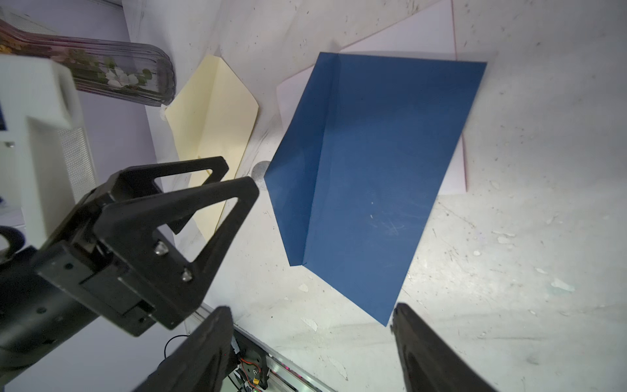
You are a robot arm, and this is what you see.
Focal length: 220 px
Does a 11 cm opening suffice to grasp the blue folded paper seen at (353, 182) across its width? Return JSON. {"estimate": false}
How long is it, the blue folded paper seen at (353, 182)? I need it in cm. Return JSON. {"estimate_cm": 22.2}
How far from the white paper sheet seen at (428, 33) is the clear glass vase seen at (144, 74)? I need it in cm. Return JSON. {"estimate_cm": 46.7}
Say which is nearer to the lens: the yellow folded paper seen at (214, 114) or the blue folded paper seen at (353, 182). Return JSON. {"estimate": "blue folded paper"}
